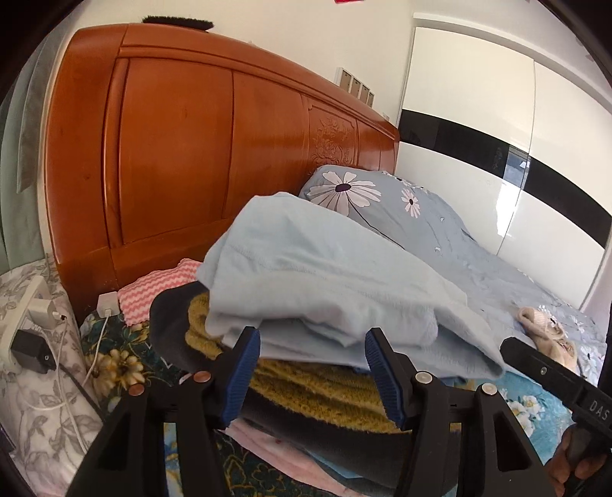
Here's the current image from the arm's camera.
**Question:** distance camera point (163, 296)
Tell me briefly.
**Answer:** It's roughly 23.7 cm from the lens.

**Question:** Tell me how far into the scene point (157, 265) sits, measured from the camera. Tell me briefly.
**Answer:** Maybe 45.9 cm.

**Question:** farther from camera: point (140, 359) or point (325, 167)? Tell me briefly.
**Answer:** Point (325, 167) is deeper.

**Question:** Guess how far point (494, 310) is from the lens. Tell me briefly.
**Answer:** Estimated at 58.0 cm.

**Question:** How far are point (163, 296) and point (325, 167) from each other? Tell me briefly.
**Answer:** I'd say 59.8 cm.

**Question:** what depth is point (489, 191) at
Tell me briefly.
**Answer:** 128.1 cm or so.

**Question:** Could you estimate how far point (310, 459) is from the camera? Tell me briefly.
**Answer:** Depth: 19.8 cm.

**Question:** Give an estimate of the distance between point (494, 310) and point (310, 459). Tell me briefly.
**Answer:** Estimated: 71.2 cm.

